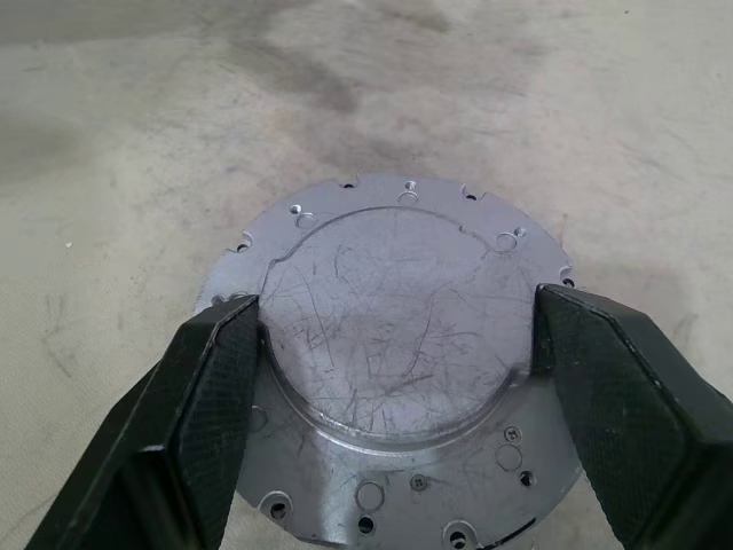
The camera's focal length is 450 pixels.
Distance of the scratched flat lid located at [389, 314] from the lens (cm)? 9.7 centimetres or so.
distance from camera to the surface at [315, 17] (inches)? I'd estimate 7.9 inches.
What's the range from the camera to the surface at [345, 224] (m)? It's 0.111 metres away.
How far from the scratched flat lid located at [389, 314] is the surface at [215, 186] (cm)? Around 8.9 centimetres, point to point.
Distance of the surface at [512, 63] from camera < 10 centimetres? no
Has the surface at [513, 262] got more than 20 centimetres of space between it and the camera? no
